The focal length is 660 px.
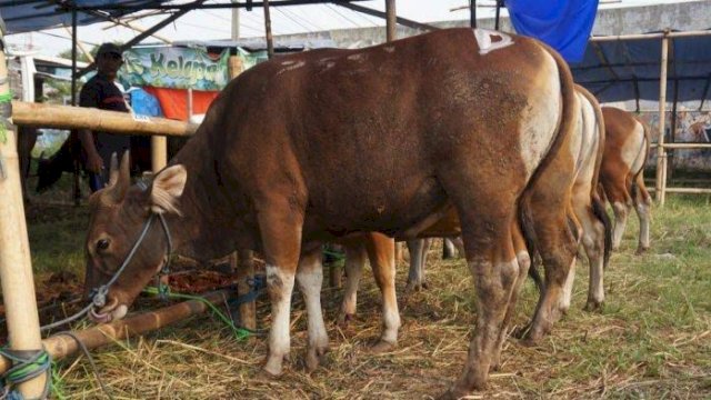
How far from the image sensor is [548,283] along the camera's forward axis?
15.6ft

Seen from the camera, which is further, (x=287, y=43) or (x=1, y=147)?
(x=287, y=43)

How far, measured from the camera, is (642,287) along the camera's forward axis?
20.2 ft

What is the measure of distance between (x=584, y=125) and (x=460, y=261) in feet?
8.73

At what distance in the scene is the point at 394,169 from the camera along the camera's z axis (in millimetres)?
3594

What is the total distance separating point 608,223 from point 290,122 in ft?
11.4

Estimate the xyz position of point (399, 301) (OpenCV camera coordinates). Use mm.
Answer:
(378, 877, 5723)

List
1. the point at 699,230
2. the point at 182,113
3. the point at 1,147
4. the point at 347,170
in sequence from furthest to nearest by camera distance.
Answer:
the point at 182,113 > the point at 699,230 > the point at 347,170 > the point at 1,147

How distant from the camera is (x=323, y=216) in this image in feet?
12.9

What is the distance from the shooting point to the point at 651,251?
8.39 m

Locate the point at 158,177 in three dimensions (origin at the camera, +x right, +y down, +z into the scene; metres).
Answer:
(-1.16, -0.13, 3.92)

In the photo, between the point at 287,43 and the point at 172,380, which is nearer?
the point at 172,380

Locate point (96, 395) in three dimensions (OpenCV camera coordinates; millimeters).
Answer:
(-1386, 1042, 3545)

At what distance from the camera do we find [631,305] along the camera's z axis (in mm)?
5527

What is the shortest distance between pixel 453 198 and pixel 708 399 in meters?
1.70

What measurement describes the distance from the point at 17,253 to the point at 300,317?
2.51m

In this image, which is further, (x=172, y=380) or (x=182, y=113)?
(x=182, y=113)

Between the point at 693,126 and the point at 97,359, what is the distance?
855 inches

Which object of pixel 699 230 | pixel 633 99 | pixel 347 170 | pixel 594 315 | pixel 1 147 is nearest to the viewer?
pixel 1 147

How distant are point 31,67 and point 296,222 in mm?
17844

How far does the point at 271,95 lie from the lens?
390 centimetres

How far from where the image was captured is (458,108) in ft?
11.3

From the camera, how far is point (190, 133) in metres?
5.07
